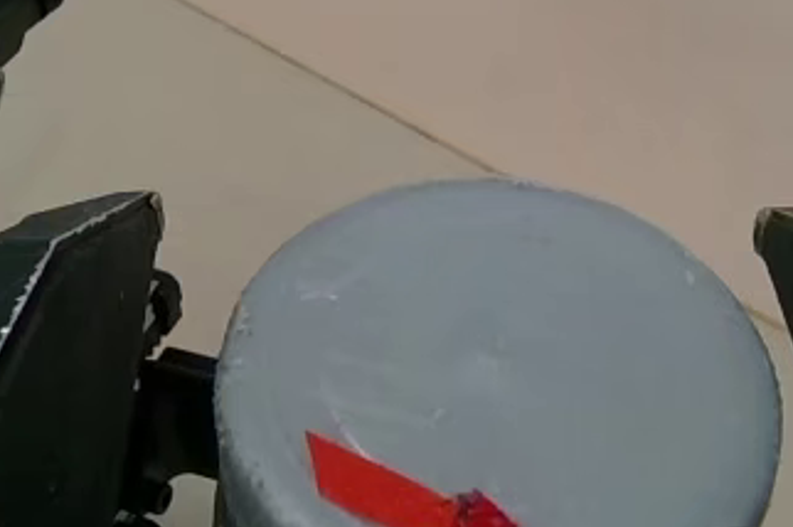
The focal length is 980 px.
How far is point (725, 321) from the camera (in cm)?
8.5
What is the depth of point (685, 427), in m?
0.078
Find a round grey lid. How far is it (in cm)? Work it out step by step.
Pixel: (506, 341)
Edge pixels: (222, 355), (772, 478)
Apparent span = √((772 − 222)² + (478 − 355)²) = 564 px
Physical span ≈ 4.6 cm
Depth = focal length × physical span ÷ apparent span = 980 × 4.6 ÷ 564 = 8.0 cm
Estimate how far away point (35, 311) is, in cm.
7.0
